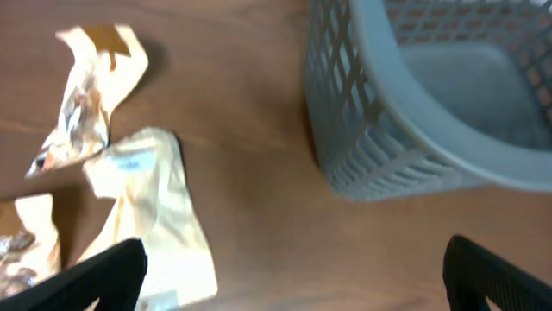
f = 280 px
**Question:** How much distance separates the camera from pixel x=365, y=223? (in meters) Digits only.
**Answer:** 0.380

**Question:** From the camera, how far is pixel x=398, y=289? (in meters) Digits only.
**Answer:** 0.354

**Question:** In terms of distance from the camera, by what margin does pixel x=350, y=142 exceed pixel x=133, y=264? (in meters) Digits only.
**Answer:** 0.156

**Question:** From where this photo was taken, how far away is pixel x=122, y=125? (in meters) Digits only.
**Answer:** 0.392

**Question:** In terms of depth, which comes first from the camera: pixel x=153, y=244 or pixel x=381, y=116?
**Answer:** pixel x=381, y=116

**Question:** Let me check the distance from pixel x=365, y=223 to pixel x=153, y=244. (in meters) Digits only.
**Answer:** 0.266

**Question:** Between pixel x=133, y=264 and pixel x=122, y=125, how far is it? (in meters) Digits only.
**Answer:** 0.356

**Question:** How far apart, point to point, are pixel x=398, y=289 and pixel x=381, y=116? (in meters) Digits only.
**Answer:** 0.278

